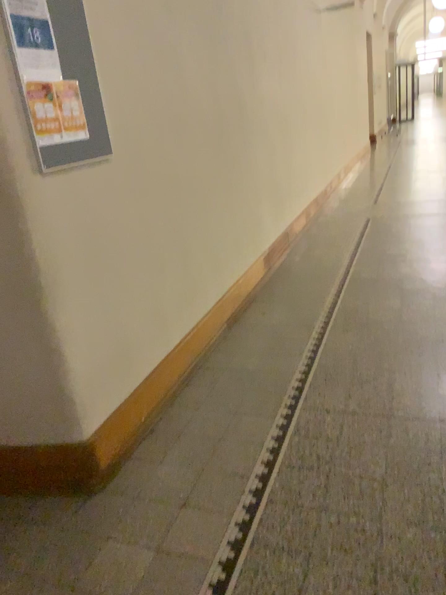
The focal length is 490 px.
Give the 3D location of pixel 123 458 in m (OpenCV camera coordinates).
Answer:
(-0.43, 0.73, 2.15)

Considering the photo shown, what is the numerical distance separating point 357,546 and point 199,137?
7.55ft

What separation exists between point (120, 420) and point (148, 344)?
418 millimetres

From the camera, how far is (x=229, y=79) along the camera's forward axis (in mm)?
3410

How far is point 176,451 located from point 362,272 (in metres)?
2.55

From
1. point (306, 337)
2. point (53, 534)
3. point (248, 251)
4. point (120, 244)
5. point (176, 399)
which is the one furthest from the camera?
point (248, 251)

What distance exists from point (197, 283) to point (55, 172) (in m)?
1.34

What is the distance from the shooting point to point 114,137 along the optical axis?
210cm

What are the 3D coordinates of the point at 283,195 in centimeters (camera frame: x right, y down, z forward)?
(61, -95, 486)

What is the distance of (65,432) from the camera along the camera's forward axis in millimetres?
1922

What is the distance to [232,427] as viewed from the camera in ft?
7.55

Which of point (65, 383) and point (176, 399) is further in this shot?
point (176, 399)

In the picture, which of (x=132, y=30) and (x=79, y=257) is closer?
(x=79, y=257)

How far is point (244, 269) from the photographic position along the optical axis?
3.75 m

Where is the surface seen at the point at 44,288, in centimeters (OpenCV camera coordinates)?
(-62, -1, 173)

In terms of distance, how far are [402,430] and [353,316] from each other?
4.20 feet

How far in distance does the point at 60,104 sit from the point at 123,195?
50 centimetres

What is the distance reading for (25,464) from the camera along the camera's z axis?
1.97 m

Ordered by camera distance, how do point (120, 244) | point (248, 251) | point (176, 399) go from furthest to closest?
1. point (248, 251)
2. point (176, 399)
3. point (120, 244)

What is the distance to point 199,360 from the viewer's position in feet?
9.73

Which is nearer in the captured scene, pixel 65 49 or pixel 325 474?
pixel 65 49

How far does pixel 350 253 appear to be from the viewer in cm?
466

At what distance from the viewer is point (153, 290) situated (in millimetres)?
2434
